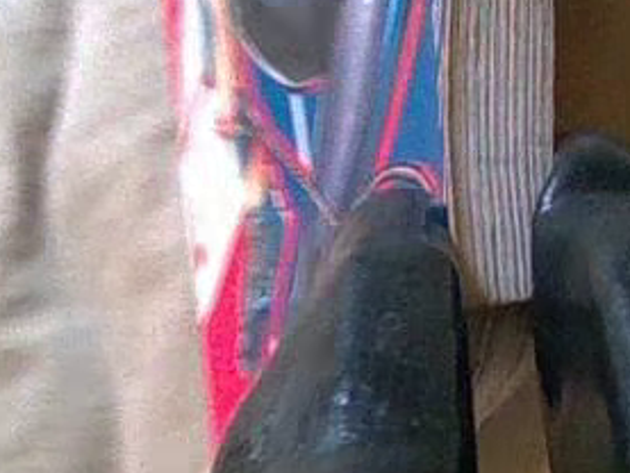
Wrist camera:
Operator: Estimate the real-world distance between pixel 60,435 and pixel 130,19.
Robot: ~112 millimetres.
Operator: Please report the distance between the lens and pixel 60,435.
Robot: ~250 millimetres.
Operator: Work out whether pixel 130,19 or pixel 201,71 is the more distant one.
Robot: Pixel 130,19.
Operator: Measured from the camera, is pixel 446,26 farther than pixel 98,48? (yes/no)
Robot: No.
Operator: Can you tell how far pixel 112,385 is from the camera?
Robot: ~243 millimetres.
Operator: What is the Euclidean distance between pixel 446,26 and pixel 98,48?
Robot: ~189 millimetres.
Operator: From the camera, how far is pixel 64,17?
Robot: ~281 millimetres.
